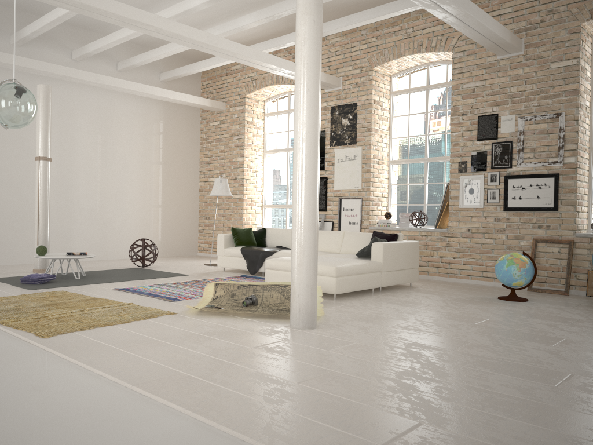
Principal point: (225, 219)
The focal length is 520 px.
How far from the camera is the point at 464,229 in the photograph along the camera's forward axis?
8.21 metres

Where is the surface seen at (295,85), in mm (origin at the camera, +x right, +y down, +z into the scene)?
(633, -1209, 4648)

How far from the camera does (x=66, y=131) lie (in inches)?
409

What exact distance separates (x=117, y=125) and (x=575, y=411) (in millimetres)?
9943

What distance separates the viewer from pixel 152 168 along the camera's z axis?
11.9 metres

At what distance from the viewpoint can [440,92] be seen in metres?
9.21

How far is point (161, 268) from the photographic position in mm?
9526

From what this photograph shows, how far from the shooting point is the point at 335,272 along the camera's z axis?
20.3 ft

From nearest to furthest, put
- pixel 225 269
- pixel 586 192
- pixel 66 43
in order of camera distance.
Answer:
1. pixel 586 192
2. pixel 225 269
3. pixel 66 43

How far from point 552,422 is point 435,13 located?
5.16m

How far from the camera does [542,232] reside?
7411 millimetres

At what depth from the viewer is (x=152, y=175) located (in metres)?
11.9

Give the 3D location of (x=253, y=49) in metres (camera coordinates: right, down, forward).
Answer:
(0.44, -2.70, 8.18)

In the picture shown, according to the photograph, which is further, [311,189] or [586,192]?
[586,192]

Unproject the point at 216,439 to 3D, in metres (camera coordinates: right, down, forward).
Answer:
(-0.04, 1.00, 2.36)

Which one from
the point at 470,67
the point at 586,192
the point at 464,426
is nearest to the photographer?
the point at 464,426

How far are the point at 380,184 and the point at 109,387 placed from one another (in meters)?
7.71

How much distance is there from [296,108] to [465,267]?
5.08m

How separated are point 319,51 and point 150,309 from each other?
303 cm

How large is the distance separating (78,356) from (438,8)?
5537mm

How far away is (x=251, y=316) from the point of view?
5.17 metres

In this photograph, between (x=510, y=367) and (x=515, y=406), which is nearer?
(x=515, y=406)

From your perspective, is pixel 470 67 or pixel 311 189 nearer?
pixel 311 189
